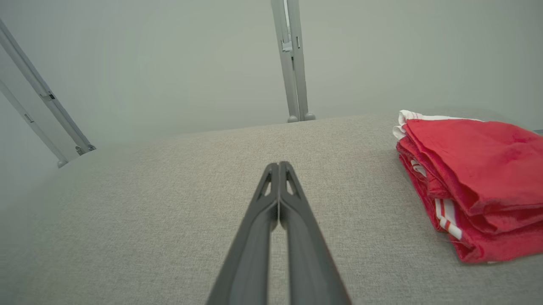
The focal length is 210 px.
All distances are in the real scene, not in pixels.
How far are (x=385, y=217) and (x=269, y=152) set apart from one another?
206mm

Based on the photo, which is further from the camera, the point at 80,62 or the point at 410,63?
the point at 80,62

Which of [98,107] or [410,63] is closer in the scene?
[410,63]

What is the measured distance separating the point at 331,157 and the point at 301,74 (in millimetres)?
472

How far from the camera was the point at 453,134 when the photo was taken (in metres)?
0.234

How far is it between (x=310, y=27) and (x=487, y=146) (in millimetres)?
577

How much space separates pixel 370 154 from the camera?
1.056 feet

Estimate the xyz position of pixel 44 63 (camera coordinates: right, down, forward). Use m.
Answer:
(-0.898, -0.345, 0.773)

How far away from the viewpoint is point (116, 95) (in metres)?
0.823

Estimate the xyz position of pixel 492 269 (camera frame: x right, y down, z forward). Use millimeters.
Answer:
(196, 106, 172)

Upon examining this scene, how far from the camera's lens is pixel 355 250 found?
20.9 centimetres

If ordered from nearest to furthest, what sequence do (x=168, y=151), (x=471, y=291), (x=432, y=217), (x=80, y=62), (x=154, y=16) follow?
(x=471, y=291), (x=432, y=217), (x=168, y=151), (x=154, y=16), (x=80, y=62)

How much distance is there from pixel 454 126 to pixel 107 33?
0.980 meters

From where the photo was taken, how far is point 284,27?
2.106ft

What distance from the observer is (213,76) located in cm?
74.3

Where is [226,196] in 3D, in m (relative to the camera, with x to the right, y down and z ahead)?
(-0.064, 0.066, 0.300)

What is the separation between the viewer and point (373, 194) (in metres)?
0.259

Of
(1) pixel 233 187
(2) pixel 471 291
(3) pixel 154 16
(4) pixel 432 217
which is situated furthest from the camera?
(3) pixel 154 16

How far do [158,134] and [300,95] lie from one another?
63.3 cm

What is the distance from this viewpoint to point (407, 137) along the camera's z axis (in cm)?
25.9

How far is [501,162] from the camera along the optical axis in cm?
19.1

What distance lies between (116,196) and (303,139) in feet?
1.138

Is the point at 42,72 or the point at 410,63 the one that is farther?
the point at 42,72
